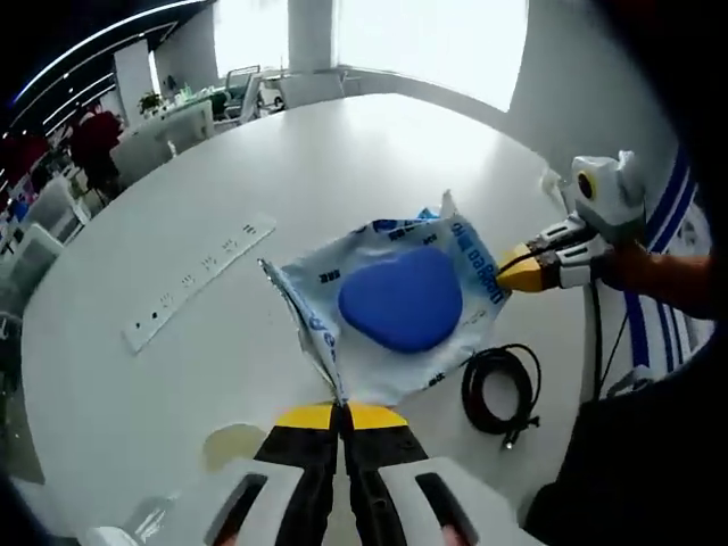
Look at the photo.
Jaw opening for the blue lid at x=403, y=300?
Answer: It measures about 6.5 centimetres.
